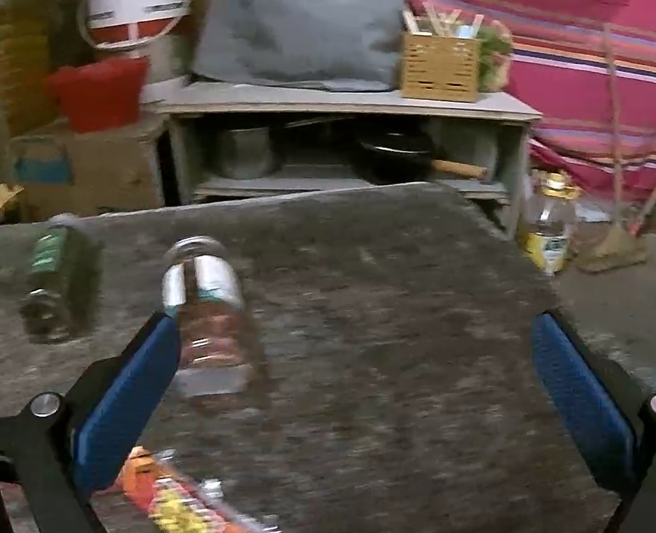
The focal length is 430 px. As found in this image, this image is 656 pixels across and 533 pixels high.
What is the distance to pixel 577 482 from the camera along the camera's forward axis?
0.206 meters

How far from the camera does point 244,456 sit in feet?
0.800

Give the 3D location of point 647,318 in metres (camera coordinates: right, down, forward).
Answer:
(0.942, 0.199, 1.019)

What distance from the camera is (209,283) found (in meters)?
0.306

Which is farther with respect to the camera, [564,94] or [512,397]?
[564,94]

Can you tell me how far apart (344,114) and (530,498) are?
0.867 metres

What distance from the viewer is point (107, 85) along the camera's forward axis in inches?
27.57

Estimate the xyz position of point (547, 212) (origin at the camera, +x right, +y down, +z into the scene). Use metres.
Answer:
(0.614, -0.135, 1.084)

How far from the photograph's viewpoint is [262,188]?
0.911 metres

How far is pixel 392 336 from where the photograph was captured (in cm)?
33.1

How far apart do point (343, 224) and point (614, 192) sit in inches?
51.15

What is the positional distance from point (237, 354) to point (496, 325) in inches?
8.06

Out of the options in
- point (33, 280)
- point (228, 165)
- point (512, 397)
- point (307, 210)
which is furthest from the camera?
point (228, 165)

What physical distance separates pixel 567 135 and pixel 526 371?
1218mm

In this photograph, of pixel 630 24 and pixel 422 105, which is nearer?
pixel 422 105

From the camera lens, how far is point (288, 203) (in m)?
0.506

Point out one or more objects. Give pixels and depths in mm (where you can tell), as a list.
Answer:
- low shelf (354,109): 766 mm
- green bottle (52,283): 302 mm
- grey table (388,276): 397 mm
- clear bottle (212,317)
- orange snack wrapper (201,511): 179 mm

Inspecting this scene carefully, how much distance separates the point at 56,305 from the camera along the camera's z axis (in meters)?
0.296
